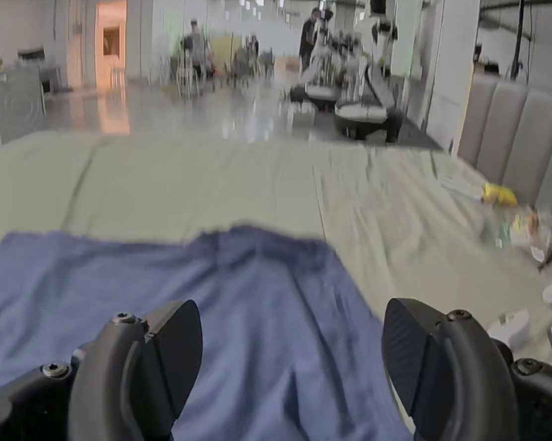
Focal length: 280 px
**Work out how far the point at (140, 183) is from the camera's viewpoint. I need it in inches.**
Roughly 25.8 inches.

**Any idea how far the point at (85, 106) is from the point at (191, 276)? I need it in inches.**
Roughly 217.5 inches.

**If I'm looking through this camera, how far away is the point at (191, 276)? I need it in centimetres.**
Roughly 41.3 centimetres.

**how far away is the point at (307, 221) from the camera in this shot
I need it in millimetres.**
Roughly 560 millimetres.

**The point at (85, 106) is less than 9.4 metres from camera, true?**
Yes.

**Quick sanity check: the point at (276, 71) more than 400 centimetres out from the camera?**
Yes.

